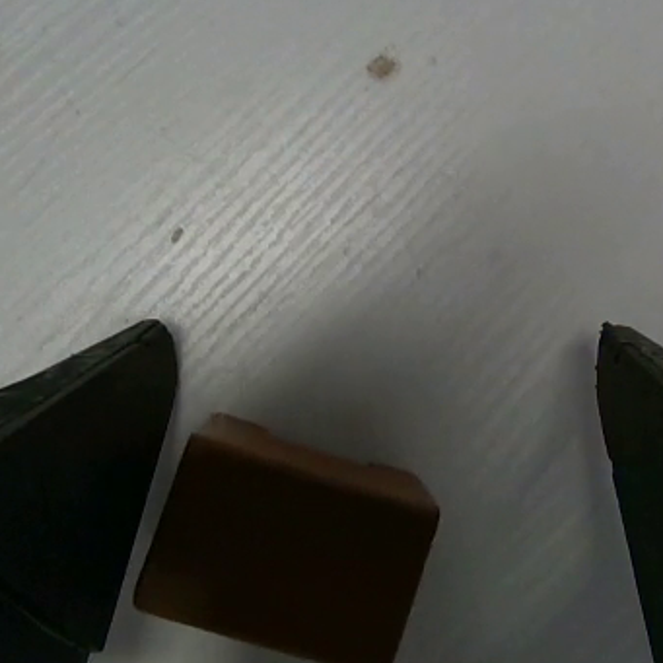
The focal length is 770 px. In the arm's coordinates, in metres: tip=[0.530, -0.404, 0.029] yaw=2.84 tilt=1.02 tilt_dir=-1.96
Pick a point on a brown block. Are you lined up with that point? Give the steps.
Brown block: at (288, 549)
Where the gripper would land if lowered straight down: (378, 342)
Offset right in the picture ~ -0.017 m
Offset up in the picture ~ -0.034 m
Picture right, in the arm's axes = (cos(yaw), sin(yaw)) = (cos(2.84), sin(2.84)) = (-0.955, 0.297)
Picture up, in the arm's axes = (-sin(yaw), cos(yaw)) = (-0.297, -0.955)
Move = offset right * picture right + offset up * picture up = -0.017 * (-0.955, 0.297) + (-0.034) * (-0.297, -0.955) = (0.026, 0.027) m
New position = tip + move = (0.530, -0.404) + (0.026, 0.027) = (0.556, -0.377) m
Distance to move = sqrt(0.026**2 + 0.027**2) = 0.037 m
Lined up (within 0.02 m)? 0.037 >= 0.02, so no
